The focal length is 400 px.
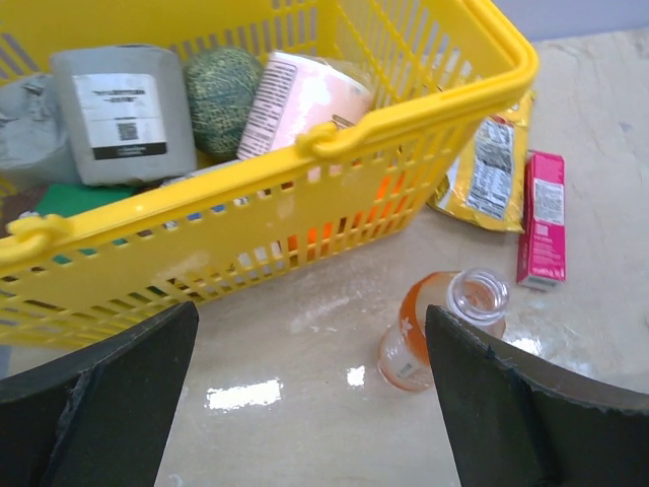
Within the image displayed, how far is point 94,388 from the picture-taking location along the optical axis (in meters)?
0.08

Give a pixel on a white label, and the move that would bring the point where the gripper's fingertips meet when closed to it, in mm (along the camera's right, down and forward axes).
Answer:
(122, 112), offset (-168, -138, 182)

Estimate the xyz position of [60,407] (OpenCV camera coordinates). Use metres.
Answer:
(-0.051, 0.030, 0.073)

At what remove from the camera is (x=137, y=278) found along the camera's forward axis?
0.953 feet

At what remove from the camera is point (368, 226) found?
38.7 cm

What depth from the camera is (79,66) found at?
12.45 inches

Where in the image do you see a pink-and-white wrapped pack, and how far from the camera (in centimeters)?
(304, 100), 34.5 centimeters

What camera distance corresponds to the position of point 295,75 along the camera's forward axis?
0.34 meters

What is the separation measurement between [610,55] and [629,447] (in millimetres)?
722

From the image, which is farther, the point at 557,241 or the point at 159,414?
the point at 557,241

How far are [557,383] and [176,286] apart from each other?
322 millimetres

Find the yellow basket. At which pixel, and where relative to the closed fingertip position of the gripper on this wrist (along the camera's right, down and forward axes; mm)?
(426, 100), offset (62, -106, 73)

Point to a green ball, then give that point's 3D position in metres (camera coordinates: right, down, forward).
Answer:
(224, 89), at (-0.107, -0.157, 0.393)

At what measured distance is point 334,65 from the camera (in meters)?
0.35

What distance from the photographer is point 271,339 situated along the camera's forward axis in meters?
0.41

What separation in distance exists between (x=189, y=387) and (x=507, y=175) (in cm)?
41.5

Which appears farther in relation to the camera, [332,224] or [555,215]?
[555,215]

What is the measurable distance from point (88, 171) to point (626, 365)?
54.6 centimetres

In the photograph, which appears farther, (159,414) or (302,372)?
(302,372)

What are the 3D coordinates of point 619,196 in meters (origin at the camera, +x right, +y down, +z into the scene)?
(0.352, -0.062, 0.478)

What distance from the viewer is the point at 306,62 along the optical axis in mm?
341
